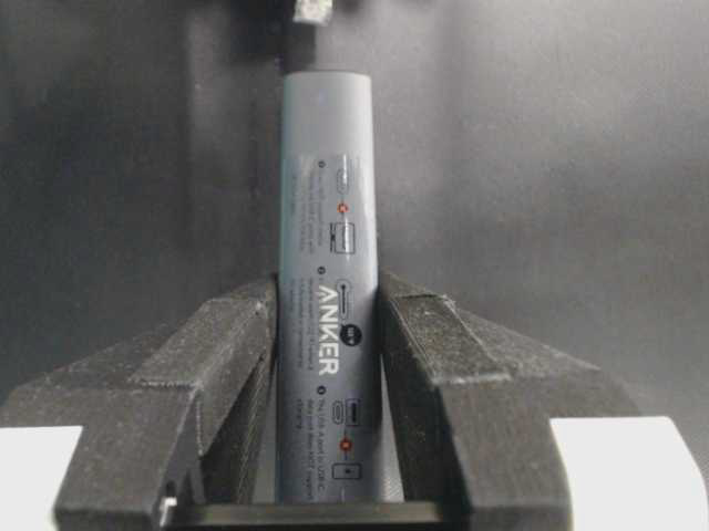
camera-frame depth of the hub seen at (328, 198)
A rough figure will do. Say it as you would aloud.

Six inches.

